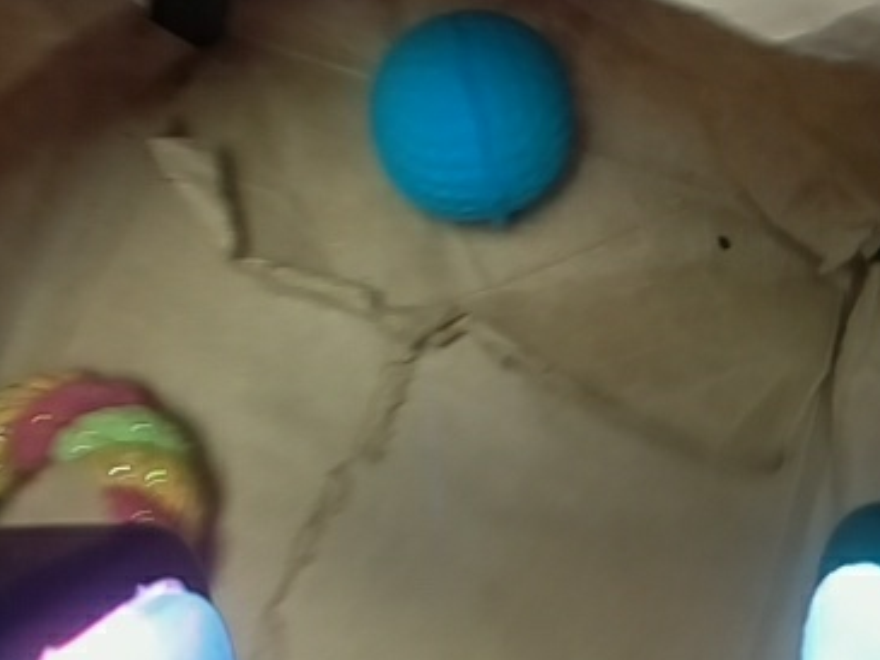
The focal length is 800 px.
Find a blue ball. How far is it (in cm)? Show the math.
Position in the image: (471, 114)
Endpoints: (472, 10), (472, 222)
Apparent size = 222 - 10 = 212 px
Physical size ~ 3.9 cm
Distance = focal length * physical size / apparent size = 800 * 3.9 / 212 = 14.7 cm
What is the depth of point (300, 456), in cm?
15.7
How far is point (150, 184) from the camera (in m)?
0.166
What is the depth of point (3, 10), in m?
0.106
